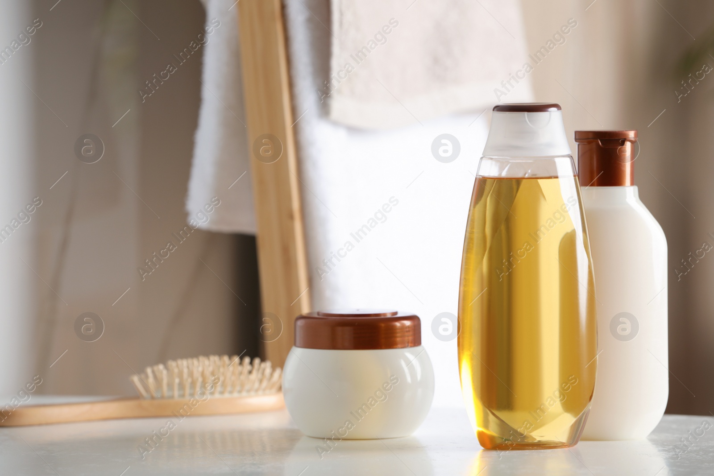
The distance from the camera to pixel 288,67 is 86 centimetres.
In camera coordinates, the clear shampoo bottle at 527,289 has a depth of 60 centimetres.
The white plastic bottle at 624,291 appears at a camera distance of 63 centimetres.
